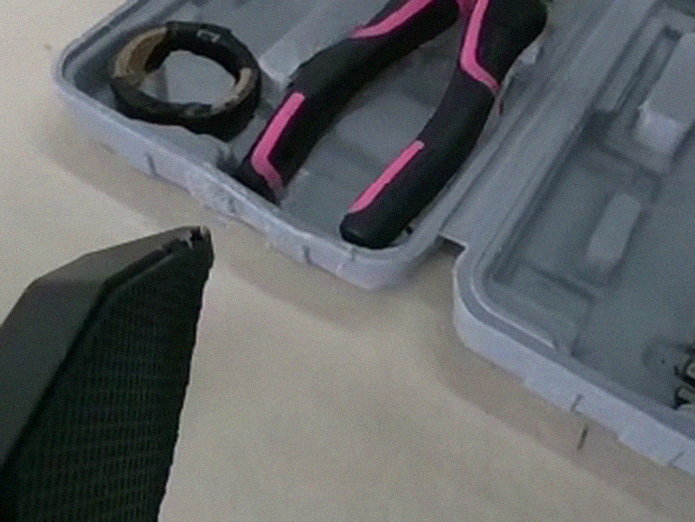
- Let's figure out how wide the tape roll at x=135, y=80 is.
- 4.3 centimetres
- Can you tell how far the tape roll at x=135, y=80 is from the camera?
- 24.5 centimetres
